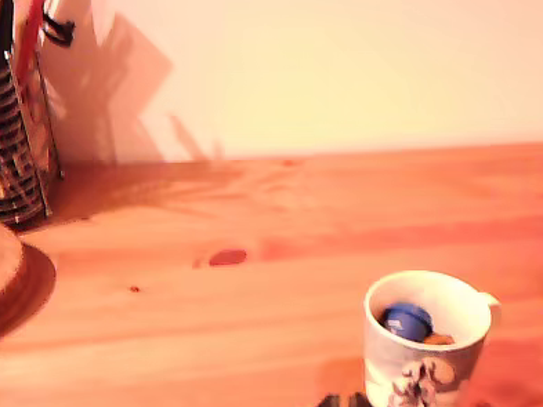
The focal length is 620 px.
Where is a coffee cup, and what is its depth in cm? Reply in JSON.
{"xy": [424, 355], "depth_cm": 38.8}
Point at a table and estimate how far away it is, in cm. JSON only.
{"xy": [177, 355], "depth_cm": 48.7}
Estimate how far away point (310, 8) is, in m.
0.68
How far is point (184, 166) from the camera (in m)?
0.75
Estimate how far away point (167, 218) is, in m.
0.65
